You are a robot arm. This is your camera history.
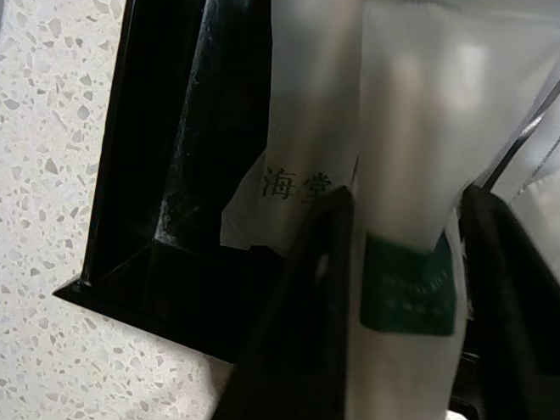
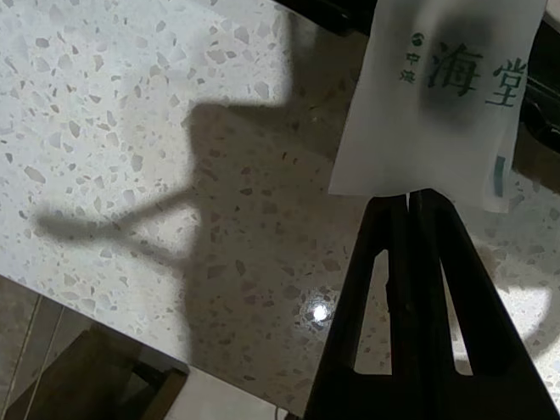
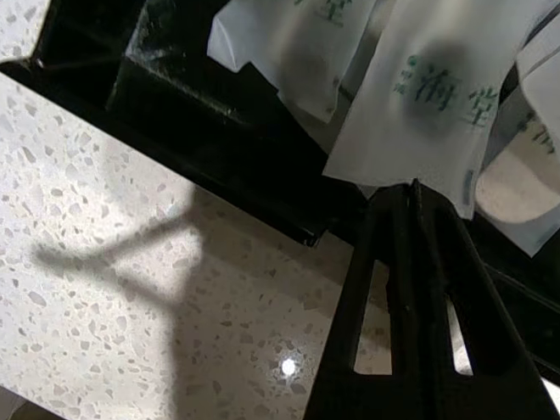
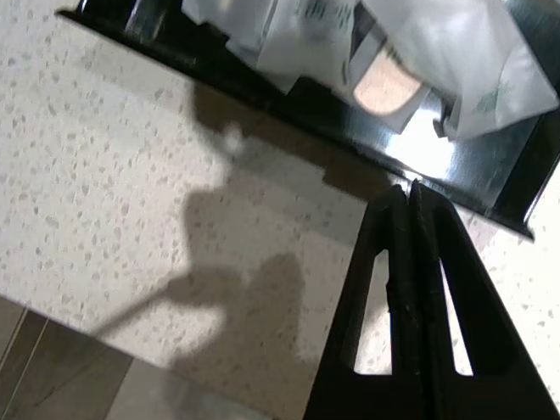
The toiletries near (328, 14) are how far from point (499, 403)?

0.192 meters

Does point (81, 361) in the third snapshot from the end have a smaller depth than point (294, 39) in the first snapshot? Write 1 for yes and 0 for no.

0

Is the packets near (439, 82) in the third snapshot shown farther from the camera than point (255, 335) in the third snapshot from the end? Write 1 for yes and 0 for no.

0

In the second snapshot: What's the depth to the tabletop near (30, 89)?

0.184 meters

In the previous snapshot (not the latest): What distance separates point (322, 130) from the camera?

0.156 meters

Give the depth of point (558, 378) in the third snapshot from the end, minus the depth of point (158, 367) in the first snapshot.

-0.049 meters

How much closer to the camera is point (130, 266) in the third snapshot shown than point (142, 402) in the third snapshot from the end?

1.150 meters

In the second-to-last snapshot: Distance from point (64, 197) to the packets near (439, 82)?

0.136 meters

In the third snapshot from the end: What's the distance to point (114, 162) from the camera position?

0.186 meters

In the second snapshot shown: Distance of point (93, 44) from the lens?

0.173 meters

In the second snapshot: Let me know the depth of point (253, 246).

0.186 meters

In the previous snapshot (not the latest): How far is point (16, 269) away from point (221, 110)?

0.101 meters

